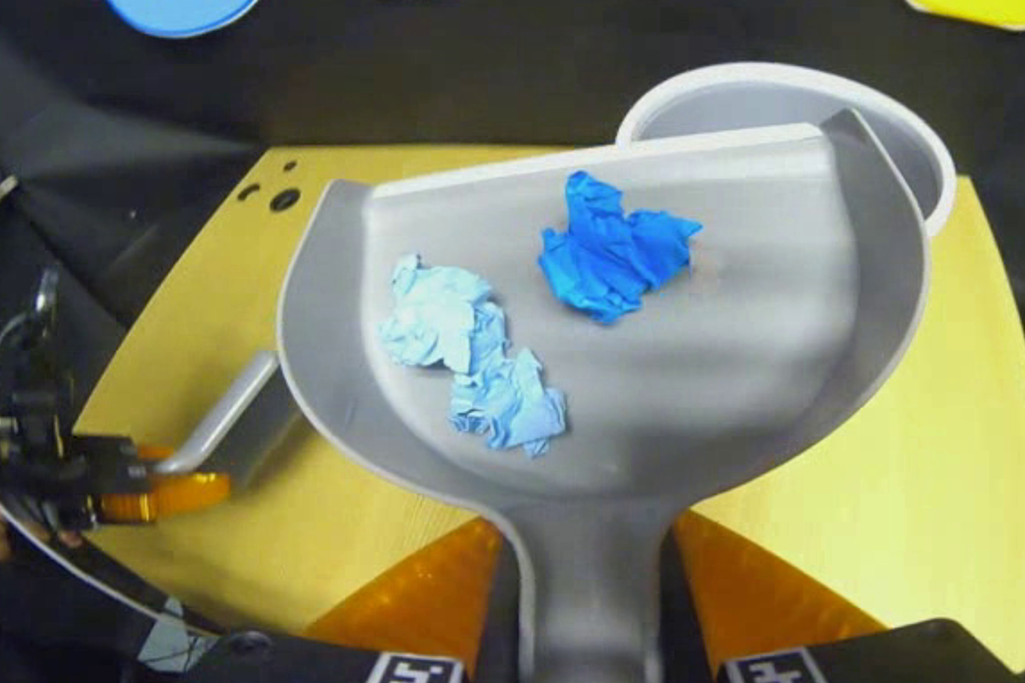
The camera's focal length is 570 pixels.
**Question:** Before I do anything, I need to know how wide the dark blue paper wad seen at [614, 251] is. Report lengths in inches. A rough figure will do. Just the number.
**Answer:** 2

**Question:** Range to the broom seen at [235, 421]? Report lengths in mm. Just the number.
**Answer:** 338

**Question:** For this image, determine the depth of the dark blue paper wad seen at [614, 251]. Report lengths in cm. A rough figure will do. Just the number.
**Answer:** 19

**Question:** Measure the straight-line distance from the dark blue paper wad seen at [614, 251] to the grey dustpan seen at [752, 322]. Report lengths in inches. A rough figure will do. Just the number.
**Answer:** 2

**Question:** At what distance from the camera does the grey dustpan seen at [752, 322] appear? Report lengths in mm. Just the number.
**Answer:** 171

